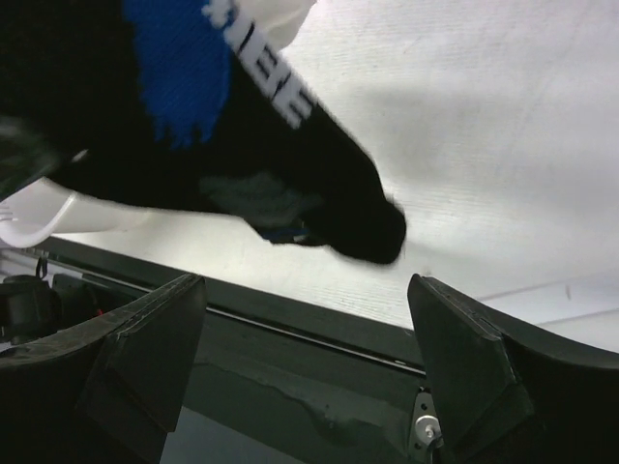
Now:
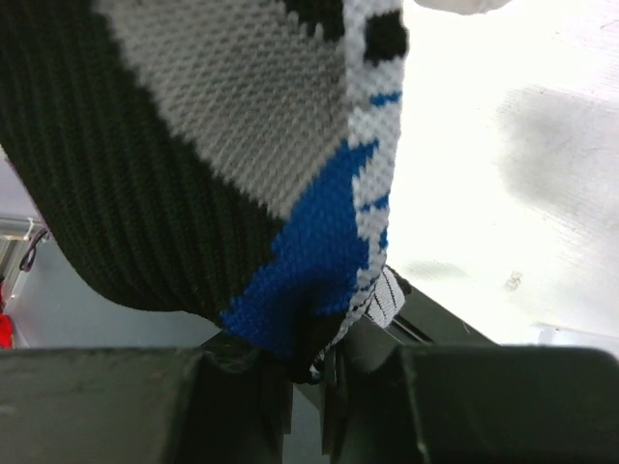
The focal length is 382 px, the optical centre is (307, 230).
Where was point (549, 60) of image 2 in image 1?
[378, 88]
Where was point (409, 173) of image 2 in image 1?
hidden
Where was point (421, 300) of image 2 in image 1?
[361, 323]
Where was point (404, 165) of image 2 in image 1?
hidden
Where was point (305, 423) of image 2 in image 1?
out of view
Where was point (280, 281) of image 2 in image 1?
moved
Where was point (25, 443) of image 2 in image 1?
on the gripper
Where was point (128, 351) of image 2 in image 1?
on the gripper
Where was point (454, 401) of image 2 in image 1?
on the gripper
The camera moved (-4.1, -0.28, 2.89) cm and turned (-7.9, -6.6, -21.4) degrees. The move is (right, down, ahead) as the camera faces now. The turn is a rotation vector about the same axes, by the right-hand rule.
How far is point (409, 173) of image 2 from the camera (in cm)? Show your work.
Same point in image 1: hidden, so can't triangulate
Estimated depth ≈ 40.7 cm
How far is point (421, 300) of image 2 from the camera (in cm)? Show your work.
Same point in image 1: (361, 323)
Lens distortion: small
With the camera's turn undone = (361, 323) rotated by (7.9, 6.6, 21.4) degrees = (376, 292)
Parallax in x = 376 - 421 = -45 px
Pixels from centre = 376 - 307 = 69 px
Depth = (focal length * move right - pixels from centre * move ahead) / parallax = (382 * (-4.1) - 69 * 2.89) / (-45) = (-1566.2 - 199.41) / (-45) = -1765.61 / (-45) = 39.2 cm
